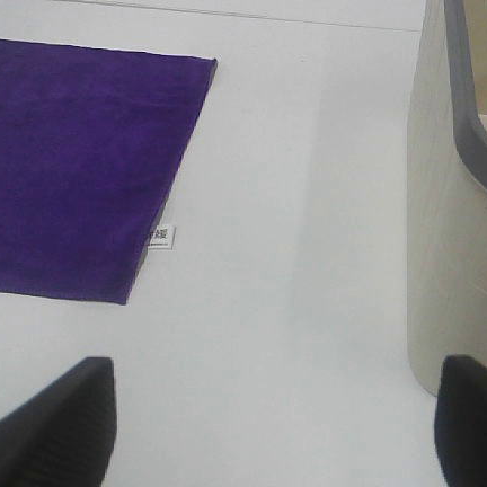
Operator: For the next grasp on the white label at pixel [161, 237], shift left or shift right?
Robot: Left
Operator: How much more must the gripper move forward for its fingers to be level with the white label at pixel [161, 237]? No need to be exact.
Robot: ~14 inches
